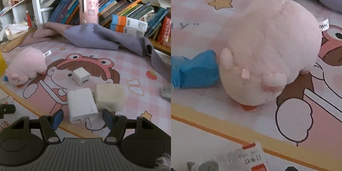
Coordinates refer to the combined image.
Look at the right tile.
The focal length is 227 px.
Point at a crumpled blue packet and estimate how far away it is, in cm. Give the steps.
Location: (194, 70)
Opposite edges: (191, 58), (194, 88)
Apparent span = √((194 - 191)² + (88 - 58)²) = 30 px
Real span ≈ 2.7 cm
Distance = focal length · real span / apparent span = 227 · 2.7 / 30 = 20.4 cm
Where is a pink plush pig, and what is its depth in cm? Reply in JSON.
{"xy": [270, 53], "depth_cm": 15.3}
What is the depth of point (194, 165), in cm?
15.1
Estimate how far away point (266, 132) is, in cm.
18.5
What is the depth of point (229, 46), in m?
0.163
